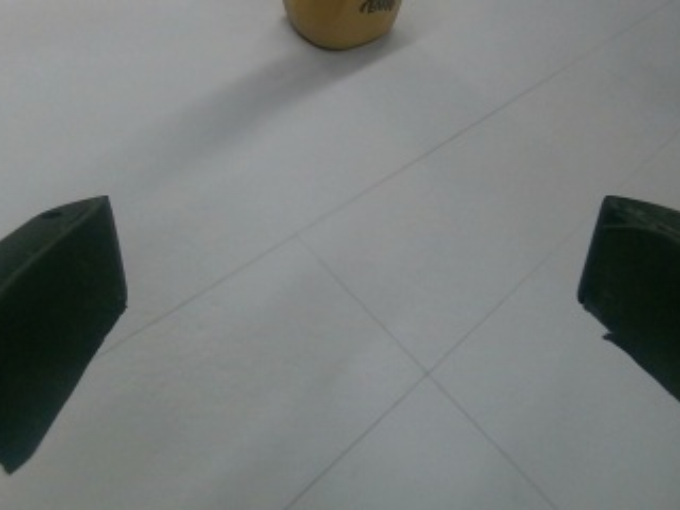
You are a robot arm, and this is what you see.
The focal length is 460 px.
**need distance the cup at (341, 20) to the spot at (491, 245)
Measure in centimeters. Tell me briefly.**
They're about 18 cm apart.

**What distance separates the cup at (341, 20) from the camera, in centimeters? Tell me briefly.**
The depth is 30 cm.

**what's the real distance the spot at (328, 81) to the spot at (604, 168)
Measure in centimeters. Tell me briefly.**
Around 19 cm.

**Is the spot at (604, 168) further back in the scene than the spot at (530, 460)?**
Yes

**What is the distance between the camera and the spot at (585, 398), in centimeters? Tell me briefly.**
Roughly 21 cm from the viewpoint.

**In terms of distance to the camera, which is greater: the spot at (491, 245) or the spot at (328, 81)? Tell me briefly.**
The spot at (328, 81) lies farther out.

